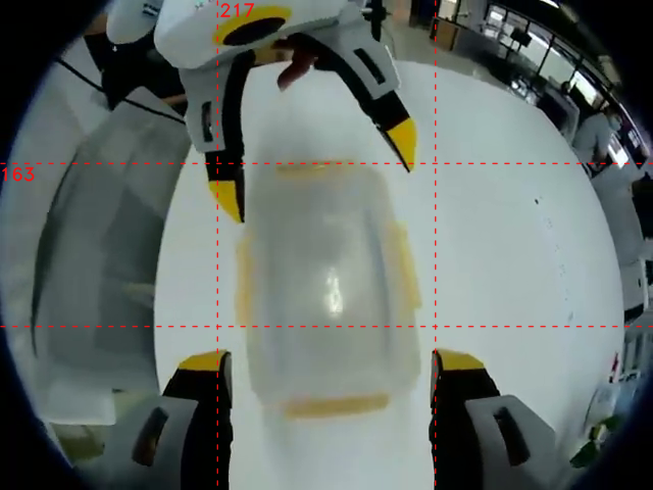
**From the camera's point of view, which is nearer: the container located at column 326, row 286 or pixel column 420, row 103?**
container located at column 326, row 286

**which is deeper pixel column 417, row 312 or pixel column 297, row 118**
pixel column 297, row 118

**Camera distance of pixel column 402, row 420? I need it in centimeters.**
15.5

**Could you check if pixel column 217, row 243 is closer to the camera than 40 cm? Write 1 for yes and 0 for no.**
1

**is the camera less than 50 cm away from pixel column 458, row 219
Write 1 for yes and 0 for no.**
1

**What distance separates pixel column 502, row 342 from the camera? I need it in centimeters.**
17.3

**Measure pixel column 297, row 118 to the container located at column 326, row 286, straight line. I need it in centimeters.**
26.2

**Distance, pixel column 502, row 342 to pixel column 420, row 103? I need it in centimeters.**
41.1

